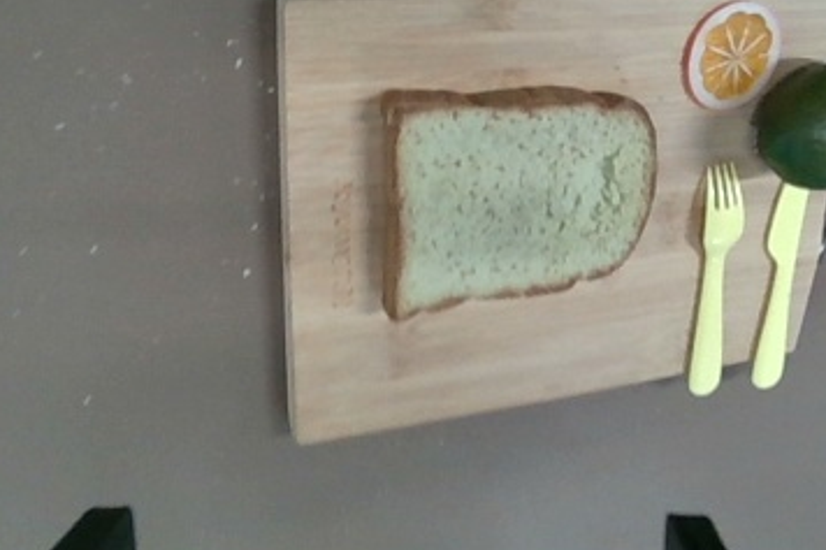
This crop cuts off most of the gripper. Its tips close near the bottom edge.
The distance separating the slice seen at (520, 186) from the fingertips is 11.2 inches.
Compared with the jaws, the cutting board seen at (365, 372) is off to the left.
The approach depth from the fingertips to the cutting board is about 12.1 inches.
